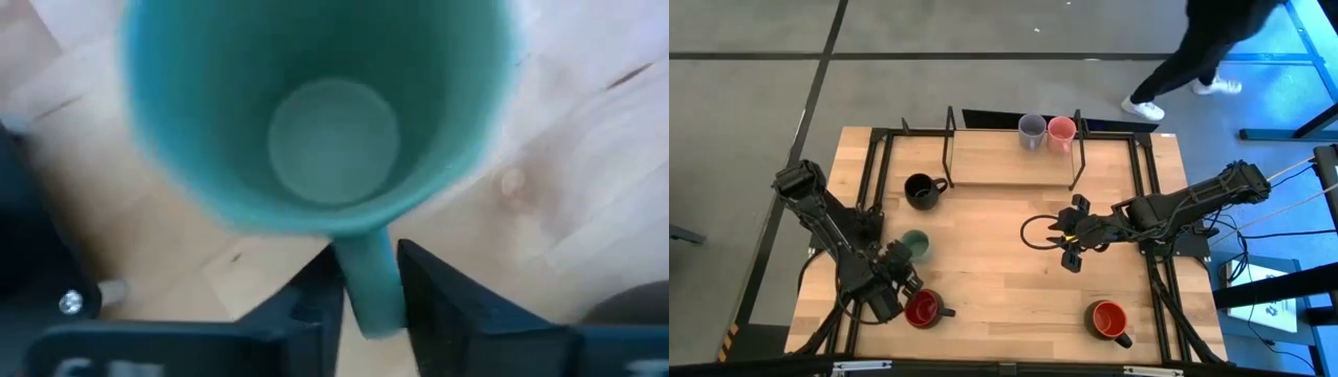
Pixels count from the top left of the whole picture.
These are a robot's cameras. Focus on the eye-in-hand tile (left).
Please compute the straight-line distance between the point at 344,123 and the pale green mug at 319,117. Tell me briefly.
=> About 1.1 cm apart.
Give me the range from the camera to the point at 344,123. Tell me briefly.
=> The depth is 14.3 cm.
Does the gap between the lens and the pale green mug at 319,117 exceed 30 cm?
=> no
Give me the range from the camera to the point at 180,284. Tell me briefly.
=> I'd estimate 17.4 cm.
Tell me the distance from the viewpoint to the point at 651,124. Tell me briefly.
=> Depth: 16.5 cm.
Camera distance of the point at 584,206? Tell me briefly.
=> I'd estimate 16.3 cm.
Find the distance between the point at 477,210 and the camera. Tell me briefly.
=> 16.7 cm, roughly.
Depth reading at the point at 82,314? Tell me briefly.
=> It's about 15.0 cm away.
